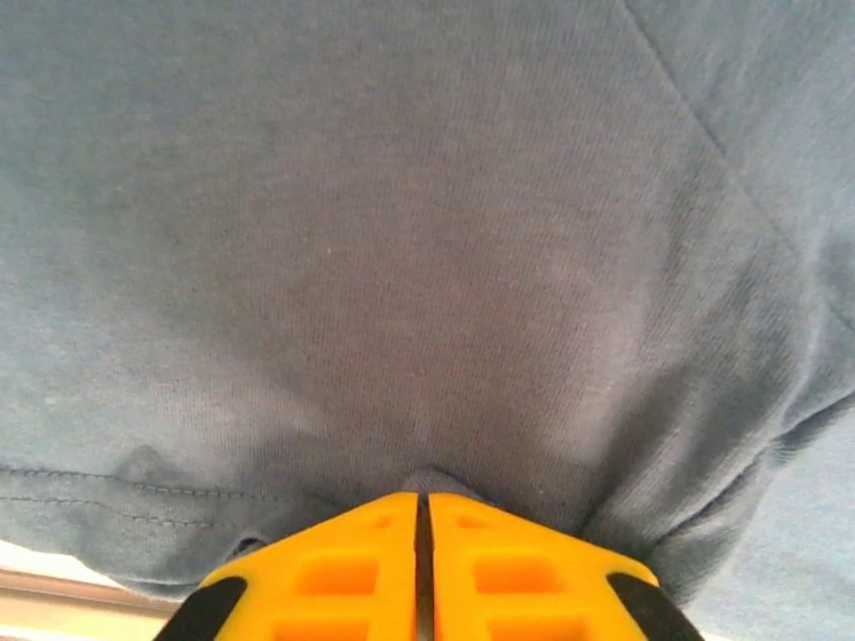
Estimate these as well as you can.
What left-right and up-down translation of the end effector aligns it with the blue t-shirt at column 428, row 242, leaving depth alone? Reply in plain English.
Answer: Along its own axes, the gripper should go toward the blue t-shirt at column 428, row 242 by 1 millimetre right and 46 millimetres up.
How far must I push the gripper forward so the fingertips line up with the blue t-shirt at column 428, row 242? Reply in plain English.
Answer: Along the tool axis, the blue t-shirt at column 428, row 242 sits beyond the tool tip by 17 millimetres.
